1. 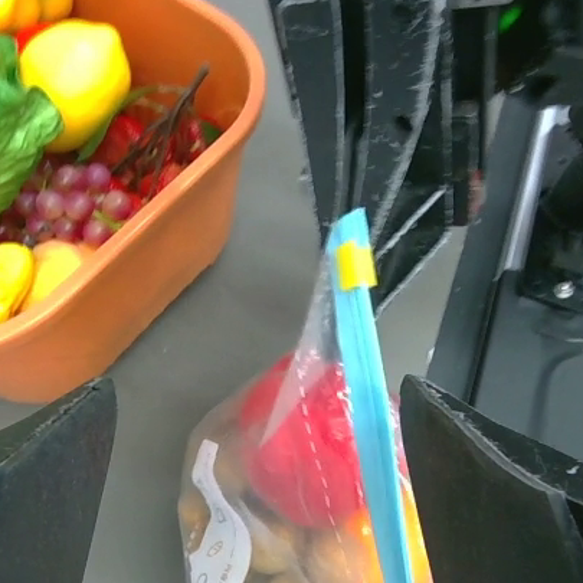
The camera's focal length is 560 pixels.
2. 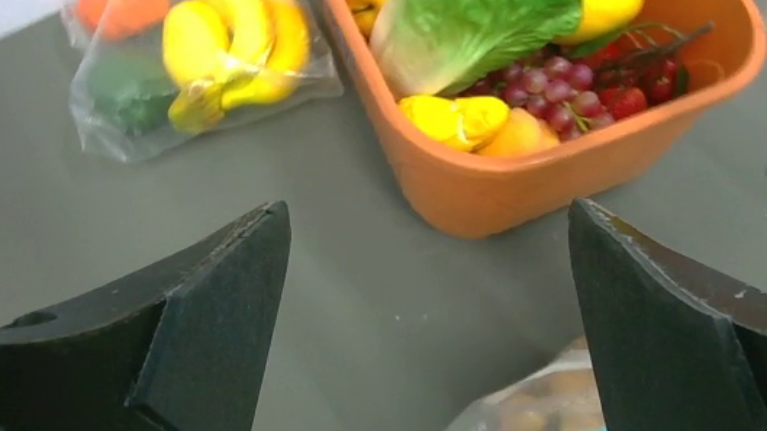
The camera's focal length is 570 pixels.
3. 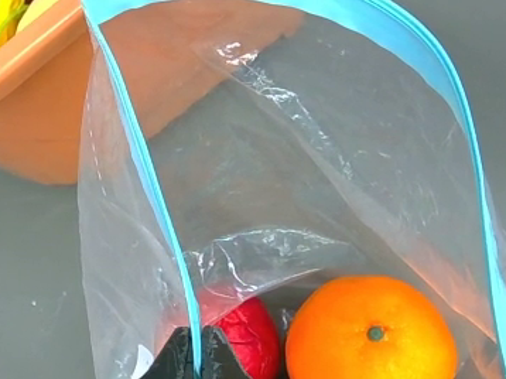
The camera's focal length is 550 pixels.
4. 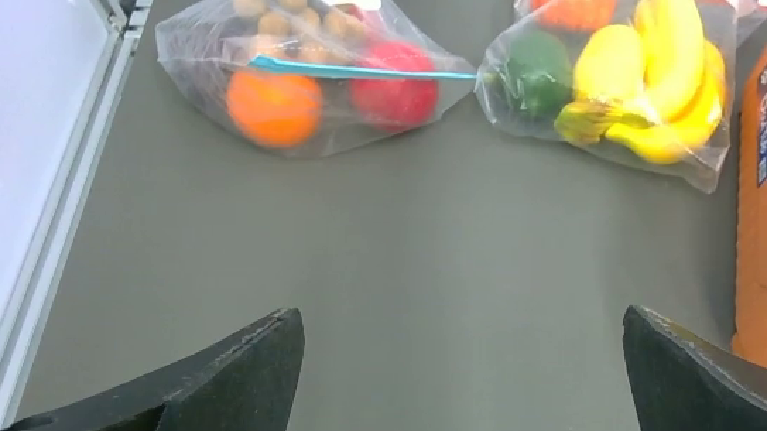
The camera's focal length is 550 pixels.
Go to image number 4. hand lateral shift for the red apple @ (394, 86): Left: 5.5 cm.
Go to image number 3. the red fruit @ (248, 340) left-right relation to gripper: Right.
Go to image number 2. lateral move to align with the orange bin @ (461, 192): Right: 2.3 cm.
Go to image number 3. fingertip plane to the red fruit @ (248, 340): 6.3 cm.
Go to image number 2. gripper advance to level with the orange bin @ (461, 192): 13.3 cm.
